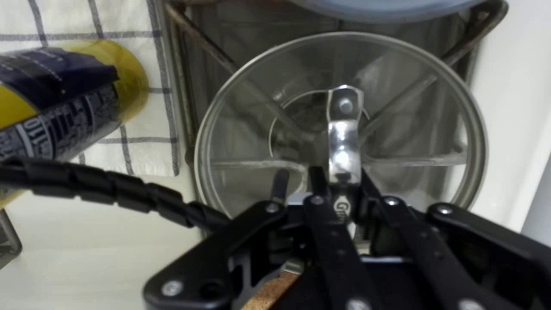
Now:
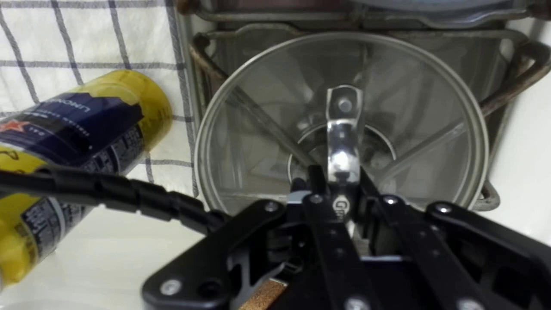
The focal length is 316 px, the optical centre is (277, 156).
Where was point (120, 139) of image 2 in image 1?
[95, 93]
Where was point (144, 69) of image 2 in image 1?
[118, 38]
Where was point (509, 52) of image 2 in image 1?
[466, 15]
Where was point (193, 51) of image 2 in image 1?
[170, 9]
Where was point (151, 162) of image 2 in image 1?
[128, 140]
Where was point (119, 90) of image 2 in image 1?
[93, 50]
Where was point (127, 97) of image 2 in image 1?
[102, 57]
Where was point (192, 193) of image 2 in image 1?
[172, 173]
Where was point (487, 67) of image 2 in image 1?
[448, 29]
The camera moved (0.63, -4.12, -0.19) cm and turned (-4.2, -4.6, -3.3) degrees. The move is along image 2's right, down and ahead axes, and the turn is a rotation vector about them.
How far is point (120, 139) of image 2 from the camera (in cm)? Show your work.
Match in image 1: (95, 93)
Lens distortion: small
Corrected for the turn = (95, 93) rotated by (4.2, 4.6, 3.3) degrees = (129, 62)
Disparity in y = 62 - 139 = -77 px
Pixels from centre = 62 - 156 = -94 px
Depth = (focal length * move down - pixels from centre * move ahead) / disparity = (316 * (-4.12) - (-94) * (-0.19)) / (-77) = (-1301.92 - 17.86) / (-77) = -1319.78 / (-77) = 17.1 cm
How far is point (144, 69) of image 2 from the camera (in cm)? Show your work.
Match in image 1: (118, 38)
Lens distortion: small
Corrected for the turn = (118, 38) rotated by (4.2, 4.6, 3.3) degrees = (152, 7)
Disparity in y = 7 - 69 = -62 px
Pixels from centre = 7 - 156 = -149 px
Depth = (focal length * move down - pixels from centre * move ahead) / disparity = (316 * (-4.12) - (-149) * (-0.19)) / (-62) = (-1301.92 - 28.31) / (-62) = -1330.23 / (-62) = 21.5 cm
